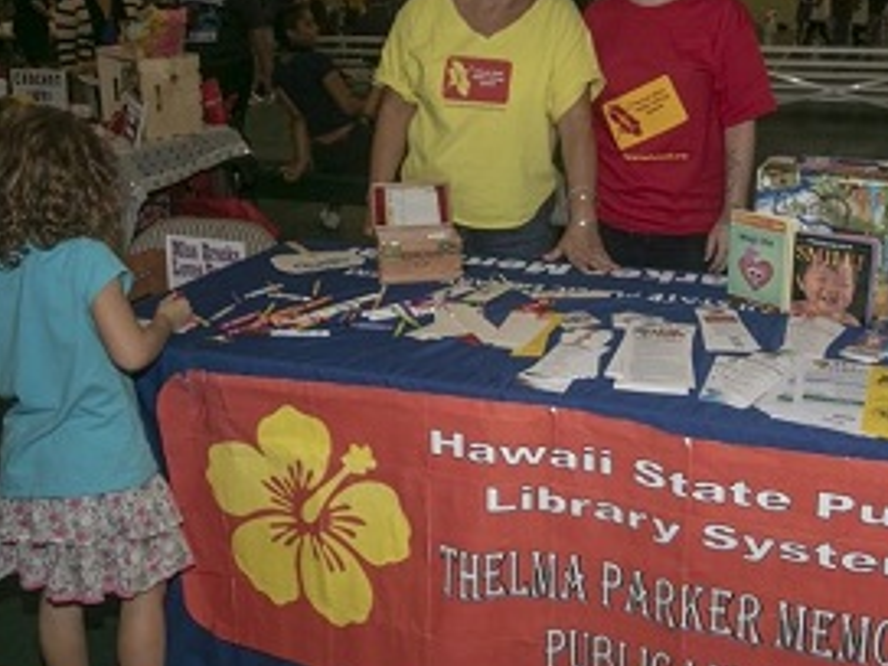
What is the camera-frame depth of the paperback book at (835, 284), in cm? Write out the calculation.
Opposite edges: (837, 233), (837, 321)
True size across the view ≈ 17.8 cm
Size in pixels = 321 - 233 = 88 px
Focal length ≈ 970 px
Distance from the camera = focal length × true size / size in pixels = 970 × 17.8 / 88 = 196.2 cm
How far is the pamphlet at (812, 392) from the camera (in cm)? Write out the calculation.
Opposite edges: (756, 405), (861, 425)
True size across the view ≈ 18.1 cm
Size in pixels = √((861 - 756)² + (425 - 405)²) = 107 px
Distance from the camera = focal length × true size / size in pixels = 970 × 18.1 / 107 = 164.1 cm
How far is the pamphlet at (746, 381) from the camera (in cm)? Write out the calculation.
Opposite edges: (707, 375), (791, 374)
True size across the view ≈ 14.7 cm
Size in pixels = √((791 - 707)² + (375 - 374)²) = 84 px
Distance from the camera = focal length × true size / size in pixels = 970 × 14.7 / 84 = 169.8 cm
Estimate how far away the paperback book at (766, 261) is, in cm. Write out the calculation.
Opposite edges: (762, 212), (762, 308)
True size across the view ≈ 20.0 cm
Size in pixels = 308 - 212 = 96 px
Distance from the camera = focal length × true size / size in pixels = 970 × 20.0 / 96 = 202.1 cm
